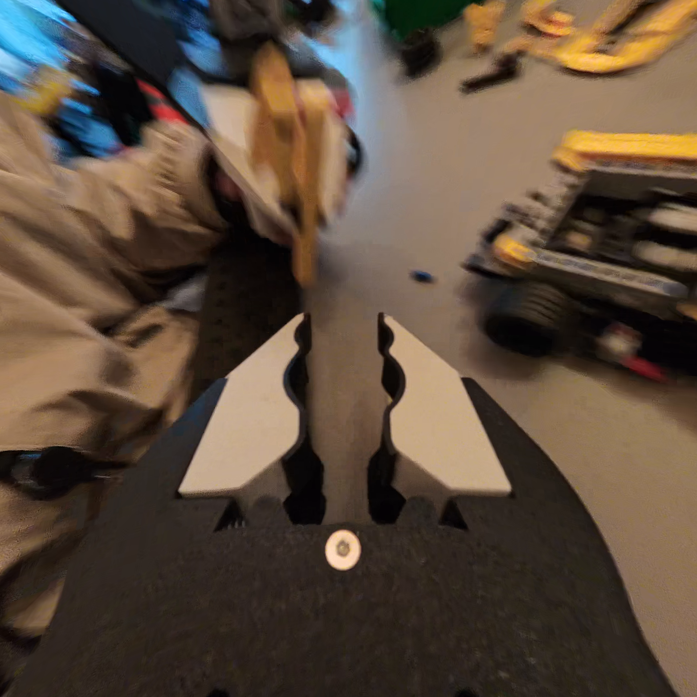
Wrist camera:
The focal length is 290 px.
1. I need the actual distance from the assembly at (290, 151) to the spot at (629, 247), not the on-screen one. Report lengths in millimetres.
162
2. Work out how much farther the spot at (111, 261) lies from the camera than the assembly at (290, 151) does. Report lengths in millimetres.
197
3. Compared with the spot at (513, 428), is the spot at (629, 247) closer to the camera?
No
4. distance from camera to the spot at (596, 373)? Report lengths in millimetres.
157
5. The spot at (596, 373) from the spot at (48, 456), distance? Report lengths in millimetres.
329
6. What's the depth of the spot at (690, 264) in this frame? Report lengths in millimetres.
123
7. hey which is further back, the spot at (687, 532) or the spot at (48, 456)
spot at (48, 456)
